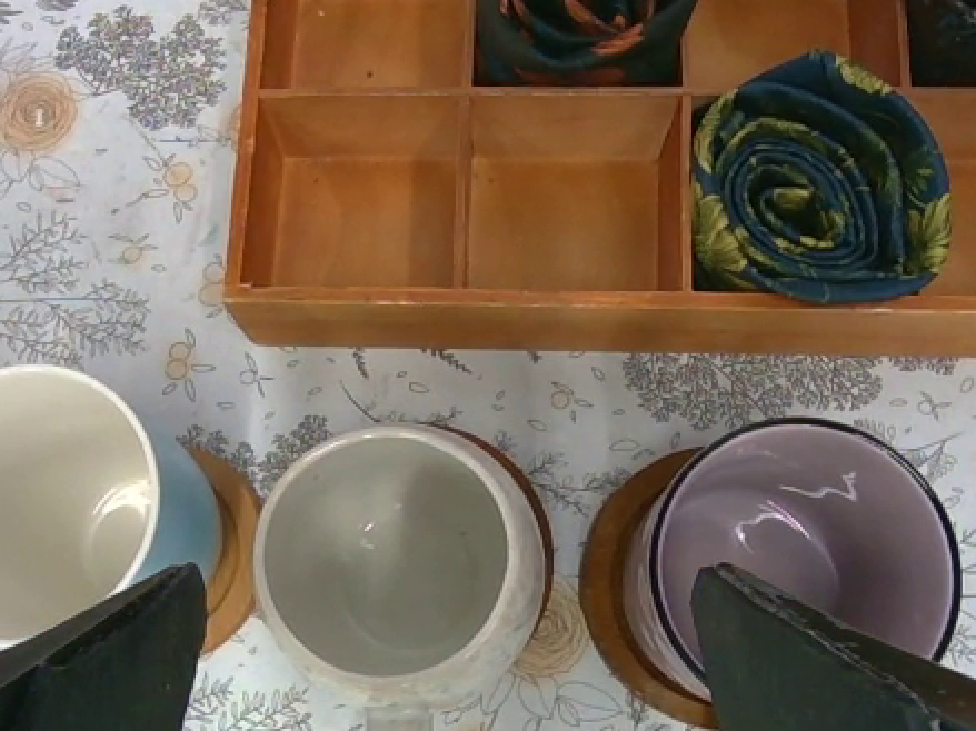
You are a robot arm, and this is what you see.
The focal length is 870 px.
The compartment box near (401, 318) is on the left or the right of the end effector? left
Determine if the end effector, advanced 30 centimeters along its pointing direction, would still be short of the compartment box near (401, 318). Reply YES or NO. NO
